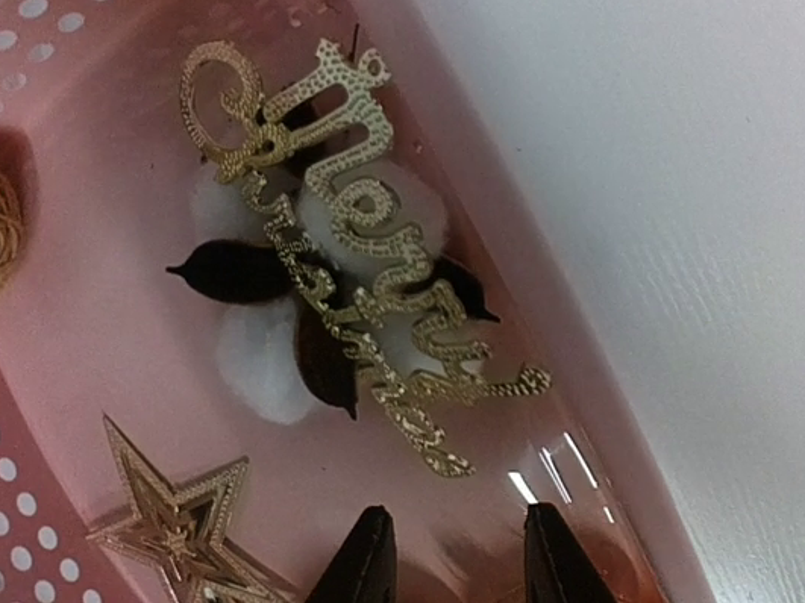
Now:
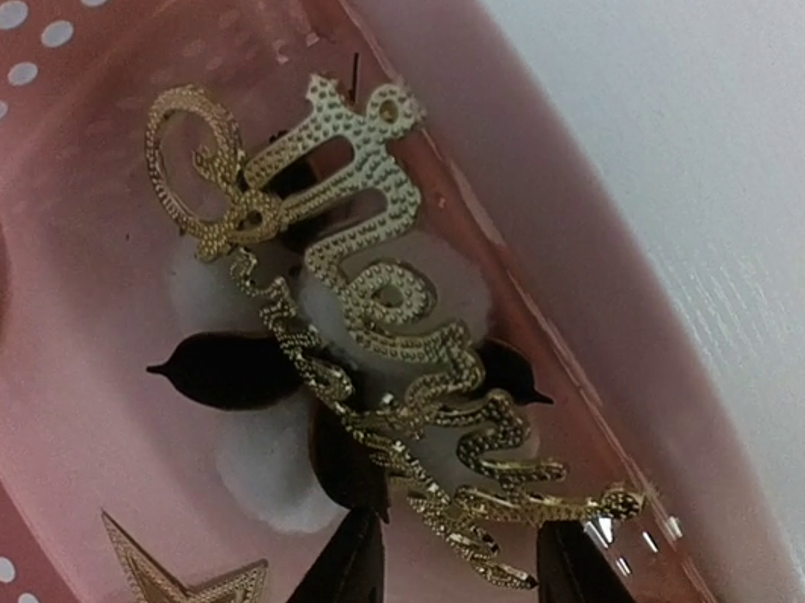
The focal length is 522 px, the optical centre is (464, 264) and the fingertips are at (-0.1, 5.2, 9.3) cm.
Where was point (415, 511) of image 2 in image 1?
[377, 402]
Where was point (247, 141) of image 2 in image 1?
[268, 86]
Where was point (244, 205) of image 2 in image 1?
[261, 135]
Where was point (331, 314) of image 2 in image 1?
[321, 222]
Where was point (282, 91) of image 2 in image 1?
[297, 49]
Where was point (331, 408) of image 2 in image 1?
[314, 307]
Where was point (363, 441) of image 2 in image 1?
[338, 336]
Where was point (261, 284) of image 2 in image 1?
[267, 200]
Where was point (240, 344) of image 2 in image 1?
[246, 250]
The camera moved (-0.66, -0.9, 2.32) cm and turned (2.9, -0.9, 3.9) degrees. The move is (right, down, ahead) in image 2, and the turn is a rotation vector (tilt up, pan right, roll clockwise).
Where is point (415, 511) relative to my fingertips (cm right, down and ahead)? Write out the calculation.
Match in image 1: (377, 402)
Lens distortion: too large to triangulate
Estimated depth: about 11.2 cm
Right of the camera: about -1.1 cm
Down from the camera: about 5.8 cm
Offset = (right, down, depth) - fingertips = (-1.1, 5.8, 11.2) - (-0.1, 5.2, 9.3) = (-1.0, 0.6, 1.9) cm
Between the fingers? maybe
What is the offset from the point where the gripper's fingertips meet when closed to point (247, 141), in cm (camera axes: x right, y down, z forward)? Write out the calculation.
Match in image 1: (268, 86)
Lens distortion: too large to triangulate
Estimated depth: about 10.9 cm
Right of the camera: about -4.9 cm
Down from the camera: about -2.8 cm
Offset = (right, down, depth) - fingertips = (-4.9, -2.8, 10.9) - (-0.1, 5.2, 9.3) = (-4.8, -8.0, 1.6) cm
Between the fingers? no
